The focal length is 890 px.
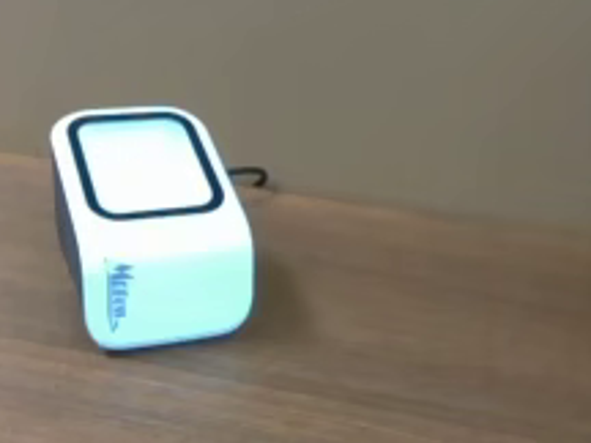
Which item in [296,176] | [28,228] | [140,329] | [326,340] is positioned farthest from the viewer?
[296,176]

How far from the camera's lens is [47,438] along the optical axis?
38.4 cm

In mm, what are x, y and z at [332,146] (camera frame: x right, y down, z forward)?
(25, -53, 630)

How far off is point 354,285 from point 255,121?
0.527 ft

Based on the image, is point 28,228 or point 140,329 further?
point 28,228

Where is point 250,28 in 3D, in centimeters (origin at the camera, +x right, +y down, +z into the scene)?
(-3.1, -13.1, 60.3)

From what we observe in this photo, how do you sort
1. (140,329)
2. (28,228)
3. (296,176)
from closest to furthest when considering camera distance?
(140,329) < (28,228) < (296,176)

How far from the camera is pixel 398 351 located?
0.473 meters

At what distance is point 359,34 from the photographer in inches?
23.35

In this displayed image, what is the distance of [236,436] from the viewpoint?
1.308 feet

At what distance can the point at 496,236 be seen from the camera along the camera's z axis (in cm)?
60.8

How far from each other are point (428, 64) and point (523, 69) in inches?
2.44

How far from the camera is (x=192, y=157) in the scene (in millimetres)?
490

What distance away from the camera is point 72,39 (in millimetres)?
627

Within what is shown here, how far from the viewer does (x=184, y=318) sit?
17.93 inches

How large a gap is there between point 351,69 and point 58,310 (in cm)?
25.8

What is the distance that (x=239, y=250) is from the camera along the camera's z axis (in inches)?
17.94

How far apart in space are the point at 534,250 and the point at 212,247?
249 mm

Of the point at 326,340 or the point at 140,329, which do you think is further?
the point at 326,340

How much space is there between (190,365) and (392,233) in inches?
8.01

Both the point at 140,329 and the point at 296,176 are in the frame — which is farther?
the point at 296,176

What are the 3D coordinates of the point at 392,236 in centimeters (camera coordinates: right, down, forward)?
(6.4, 1.0, 59.4)

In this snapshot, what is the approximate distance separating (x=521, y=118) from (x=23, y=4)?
35.5cm
